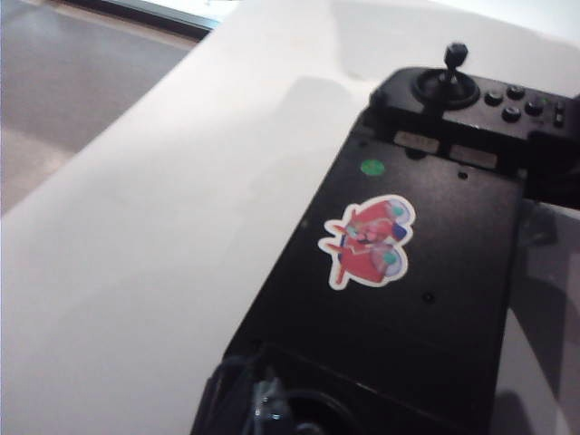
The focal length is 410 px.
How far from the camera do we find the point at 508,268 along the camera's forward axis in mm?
149

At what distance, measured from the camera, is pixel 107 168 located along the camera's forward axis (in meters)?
0.208

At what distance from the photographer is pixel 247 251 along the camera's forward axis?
184 mm

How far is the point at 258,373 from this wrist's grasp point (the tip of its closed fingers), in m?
0.017

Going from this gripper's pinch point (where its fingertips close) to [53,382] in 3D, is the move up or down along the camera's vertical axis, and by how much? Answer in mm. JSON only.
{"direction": "down", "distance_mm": 19}

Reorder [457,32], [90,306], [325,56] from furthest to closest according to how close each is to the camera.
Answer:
[457,32], [325,56], [90,306]

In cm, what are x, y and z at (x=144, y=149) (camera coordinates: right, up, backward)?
(-8.1, 3.6, -21.9)

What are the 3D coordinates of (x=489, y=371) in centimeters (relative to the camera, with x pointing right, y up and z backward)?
(5.8, -4.6, -12.5)

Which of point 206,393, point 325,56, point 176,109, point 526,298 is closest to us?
point 206,393

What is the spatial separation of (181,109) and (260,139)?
0.171ft

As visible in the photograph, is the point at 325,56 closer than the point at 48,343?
No

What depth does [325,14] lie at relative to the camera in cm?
33.7

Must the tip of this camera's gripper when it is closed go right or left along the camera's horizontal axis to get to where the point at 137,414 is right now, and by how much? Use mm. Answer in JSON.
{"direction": "left", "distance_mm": 45}

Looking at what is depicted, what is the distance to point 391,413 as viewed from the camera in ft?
0.372

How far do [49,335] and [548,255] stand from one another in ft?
0.722

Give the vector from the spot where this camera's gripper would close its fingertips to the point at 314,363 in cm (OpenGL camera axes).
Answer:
(1.4, -0.6, -2.9)

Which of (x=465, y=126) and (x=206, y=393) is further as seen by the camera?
(x=465, y=126)

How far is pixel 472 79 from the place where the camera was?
7.90 inches

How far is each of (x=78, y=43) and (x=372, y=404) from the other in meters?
1.784

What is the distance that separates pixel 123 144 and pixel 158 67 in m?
1.420

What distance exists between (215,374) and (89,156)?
15.2 cm

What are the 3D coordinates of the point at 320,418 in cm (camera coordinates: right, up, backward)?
(0.6, -5.2, -10.7)

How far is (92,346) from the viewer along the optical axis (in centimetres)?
15.2

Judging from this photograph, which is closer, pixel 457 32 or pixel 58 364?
pixel 58 364

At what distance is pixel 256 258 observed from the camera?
0.599 feet

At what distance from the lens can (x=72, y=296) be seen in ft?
0.535

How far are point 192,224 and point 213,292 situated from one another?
0.037m
